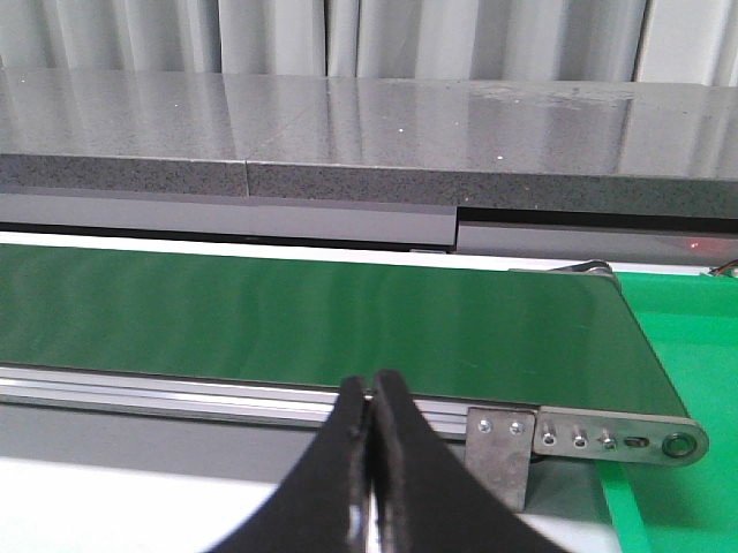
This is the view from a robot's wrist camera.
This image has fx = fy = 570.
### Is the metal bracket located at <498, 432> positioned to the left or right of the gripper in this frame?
That's right.

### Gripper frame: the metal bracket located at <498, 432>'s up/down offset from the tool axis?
Go 11.5cm down.

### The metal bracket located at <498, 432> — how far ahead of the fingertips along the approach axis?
14.9cm along the approach axis.

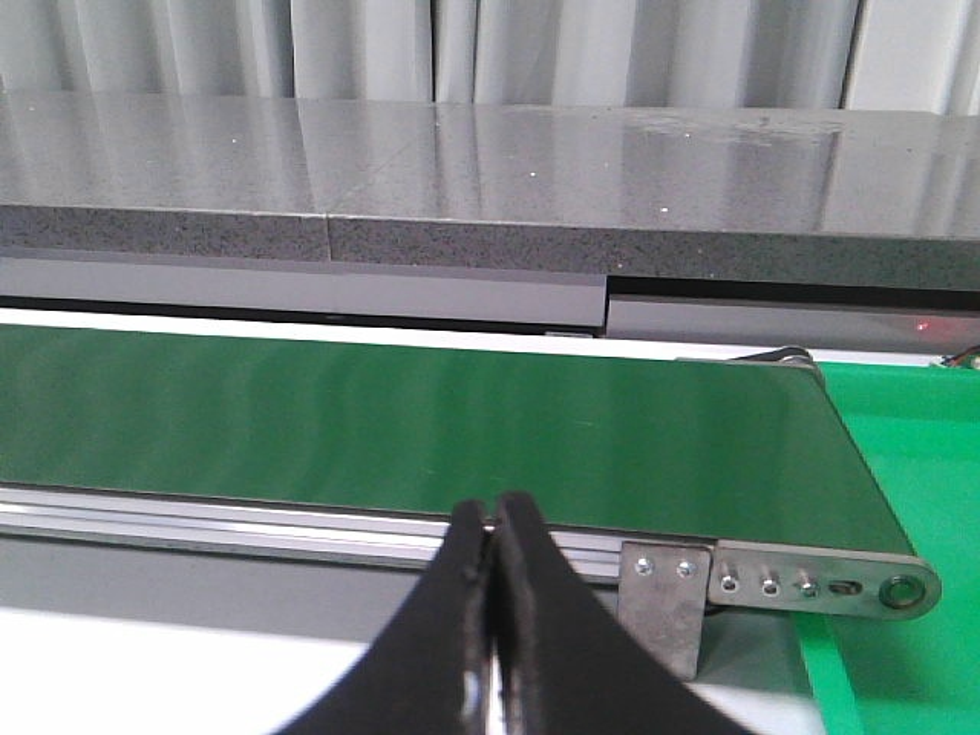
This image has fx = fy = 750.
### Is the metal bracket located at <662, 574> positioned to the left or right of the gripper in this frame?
That's right.

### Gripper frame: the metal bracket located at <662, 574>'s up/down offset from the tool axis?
Go 11.5cm down.

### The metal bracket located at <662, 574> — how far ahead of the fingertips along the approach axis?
14.9cm along the approach axis.

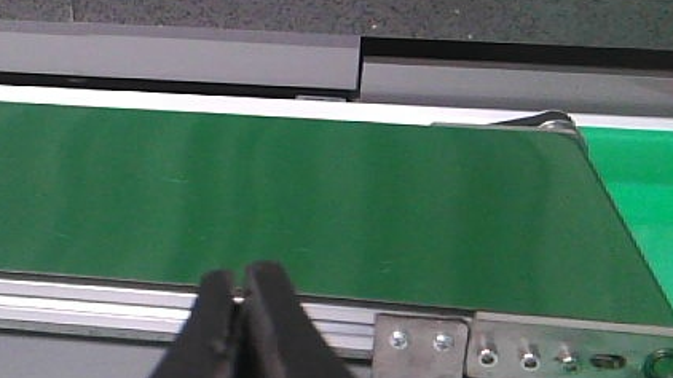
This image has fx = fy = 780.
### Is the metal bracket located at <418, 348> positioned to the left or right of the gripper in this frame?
That's right.

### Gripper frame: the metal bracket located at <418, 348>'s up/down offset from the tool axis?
Go 11.6cm down.

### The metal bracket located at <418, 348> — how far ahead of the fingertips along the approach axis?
14.9cm along the approach axis.

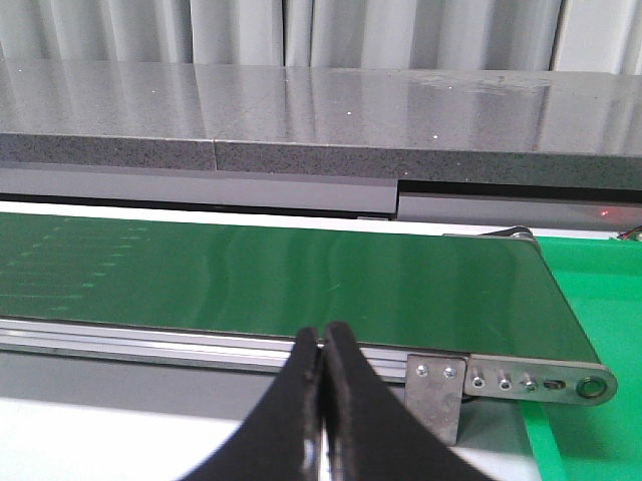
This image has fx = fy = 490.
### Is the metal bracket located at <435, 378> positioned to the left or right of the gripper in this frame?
That's right.

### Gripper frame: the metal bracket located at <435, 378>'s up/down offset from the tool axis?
Go 11.6cm down.

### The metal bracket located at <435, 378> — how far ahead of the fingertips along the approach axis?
14.8cm along the approach axis.

